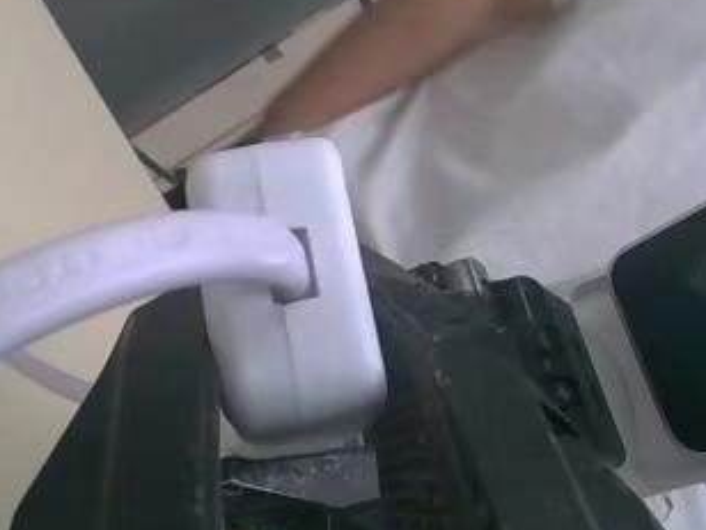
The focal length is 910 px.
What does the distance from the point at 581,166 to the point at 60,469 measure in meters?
0.72

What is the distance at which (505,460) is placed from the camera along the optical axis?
0.07 metres

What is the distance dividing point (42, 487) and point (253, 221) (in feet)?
0.09

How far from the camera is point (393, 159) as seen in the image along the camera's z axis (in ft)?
2.70

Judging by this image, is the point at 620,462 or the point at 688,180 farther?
the point at 688,180

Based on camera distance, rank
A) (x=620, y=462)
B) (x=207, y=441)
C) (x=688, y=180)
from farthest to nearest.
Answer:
(x=688, y=180)
(x=620, y=462)
(x=207, y=441)

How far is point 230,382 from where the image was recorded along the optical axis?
0.259ft

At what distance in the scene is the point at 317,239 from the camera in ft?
0.27

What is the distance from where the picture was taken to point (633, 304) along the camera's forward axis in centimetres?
18.4

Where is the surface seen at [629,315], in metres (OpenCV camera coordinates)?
(0.052, 0.010, 0.185)

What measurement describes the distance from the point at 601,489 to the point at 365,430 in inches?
0.87

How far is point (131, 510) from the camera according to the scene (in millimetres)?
63

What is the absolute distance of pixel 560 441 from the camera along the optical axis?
7.3 cm

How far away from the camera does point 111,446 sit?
0.07 metres

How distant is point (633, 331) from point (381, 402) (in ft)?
0.37

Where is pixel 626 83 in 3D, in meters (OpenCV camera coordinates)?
(0.215, -0.145, 0.751)

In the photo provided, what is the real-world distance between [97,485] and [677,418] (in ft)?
0.45

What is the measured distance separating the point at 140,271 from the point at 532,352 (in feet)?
0.39

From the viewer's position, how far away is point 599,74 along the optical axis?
0.76m

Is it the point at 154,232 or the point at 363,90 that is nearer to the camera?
the point at 154,232

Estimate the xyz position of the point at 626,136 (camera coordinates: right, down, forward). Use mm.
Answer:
(211, -101, 741)

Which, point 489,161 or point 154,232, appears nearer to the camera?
point 154,232

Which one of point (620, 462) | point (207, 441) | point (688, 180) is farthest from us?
point (688, 180)
